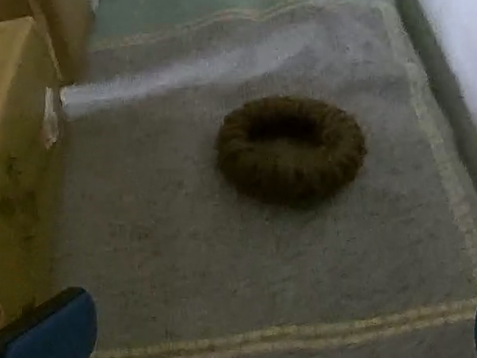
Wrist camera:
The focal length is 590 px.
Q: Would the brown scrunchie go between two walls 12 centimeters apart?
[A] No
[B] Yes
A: B
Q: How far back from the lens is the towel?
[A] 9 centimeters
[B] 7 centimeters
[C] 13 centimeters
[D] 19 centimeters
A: D
